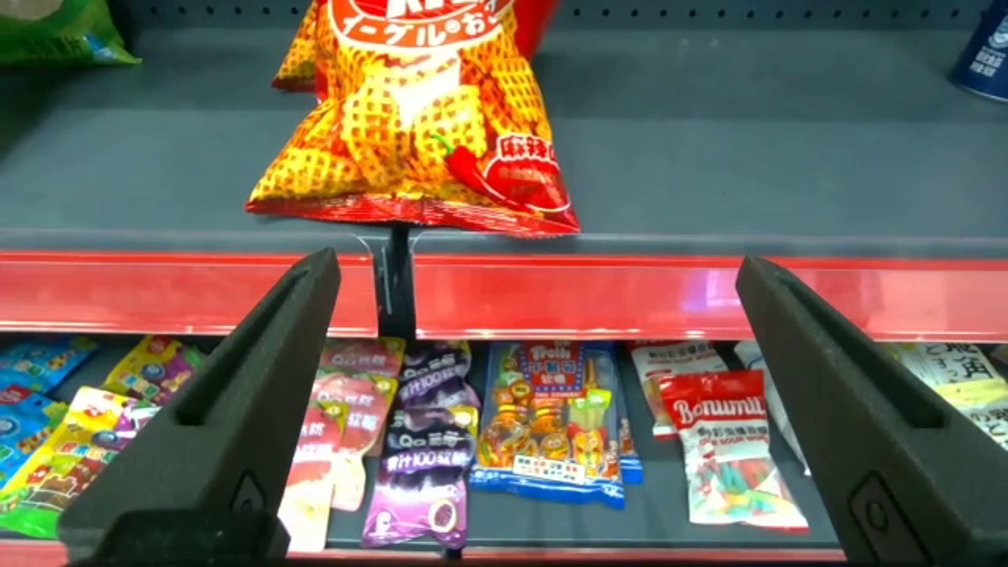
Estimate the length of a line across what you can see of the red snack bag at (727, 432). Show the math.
Real size ≈ 17.3 cm
Endpoints: (714, 374), (749, 523)
Size in pixels = √((749 − 714)² + (523 − 374)²) = 153 px
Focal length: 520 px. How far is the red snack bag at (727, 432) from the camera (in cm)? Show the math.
Depth = focal length × real size / size in pixels = 520 × 17.3 / 153 = 58.8 cm
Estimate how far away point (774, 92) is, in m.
0.360
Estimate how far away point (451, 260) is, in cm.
22.2
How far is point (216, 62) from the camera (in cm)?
38.1
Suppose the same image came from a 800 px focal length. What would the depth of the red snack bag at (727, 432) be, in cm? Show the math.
Depth = focal length × real size / size in pixels = 800 × 17.3 / 153 = 90.5 cm
